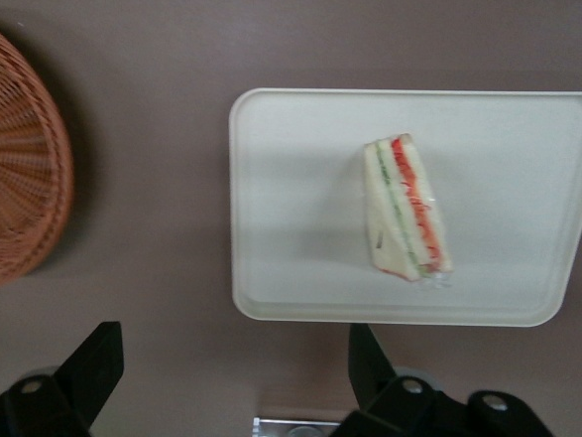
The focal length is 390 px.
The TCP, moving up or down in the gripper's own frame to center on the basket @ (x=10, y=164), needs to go 53 mm up.
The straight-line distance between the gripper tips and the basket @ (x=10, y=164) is 372 mm.
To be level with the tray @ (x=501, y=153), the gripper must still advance 246 mm.
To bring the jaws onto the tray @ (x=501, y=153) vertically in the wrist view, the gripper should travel 65 mm up.
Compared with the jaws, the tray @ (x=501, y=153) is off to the right.
